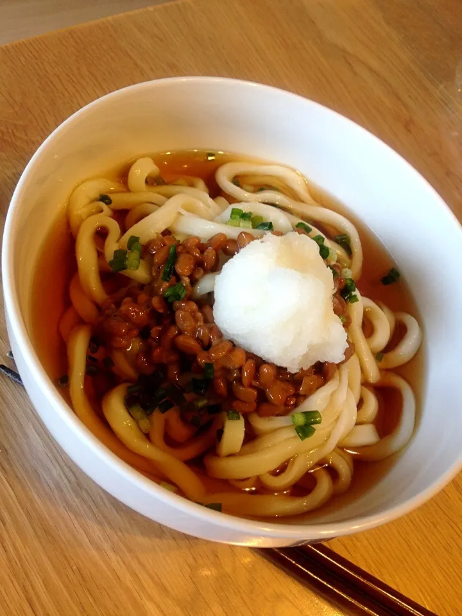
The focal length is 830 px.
**Question:** So how far away from us is the white radish mound in this picture? In centimeters, please. Answer in JSON.
**Answer:** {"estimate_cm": 28.3}

**Question:** Which is closer to where the photo was taken from, the point at <72, 389> or the point at <295, 200>? Answer in JSON.
**Answer:** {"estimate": "point at <72, 389>"}

**Question:** Determine the distance from the point at <72, 389> to the white radish mound at pixel <280, 303>. In centimeters, please. Answer in JSON.
**Answer:** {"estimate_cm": 7.8}

**Question:** Could you figure out which of the point at <210, 432> and the point at <74, 38> is farther away? Answer in JSON.
**Answer:** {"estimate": "point at <74, 38>"}

